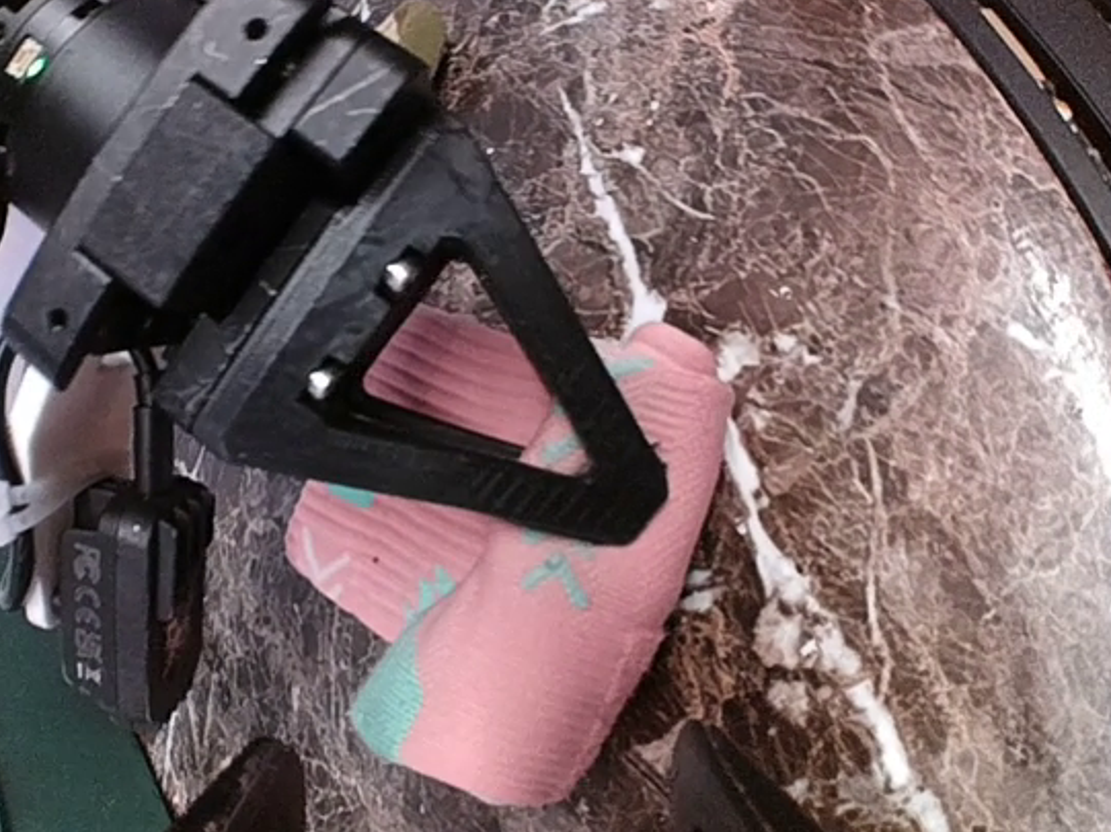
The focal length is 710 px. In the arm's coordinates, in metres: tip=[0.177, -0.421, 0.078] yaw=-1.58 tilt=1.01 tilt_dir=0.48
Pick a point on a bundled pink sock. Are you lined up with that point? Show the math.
Bundled pink sock: at (522, 633)
Where the gripper would land, going straight down: (619, 745)
Error right in the picture: about -0.009 m
Error up in the picture: about 0.023 m
Picture right, in the arm's axes = (cos(yaw), sin(yaw)) = (cos(-1.58), sin(-1.58)) = (-0.009, -1.000)
Picture up, in the arm's axes = (-sin(yaw), cos(yaw)) = (1.000, -0.009)
Move = error right * picture right + error up * picture up = -0.009 * (-0.009, -1.000) + 0.023 * (1.000, -0.009) = (0.023, 0.009) m
New position = tip + move = (0.177, -0.421) + (0.023, 0.009) = (0.200, -0.412) m
Distance to move = sqrt(0.023^2 + 0.009^2) = 0.025 m
Lined up (within 0.02 m)? 0.025 >= 0.02, so no
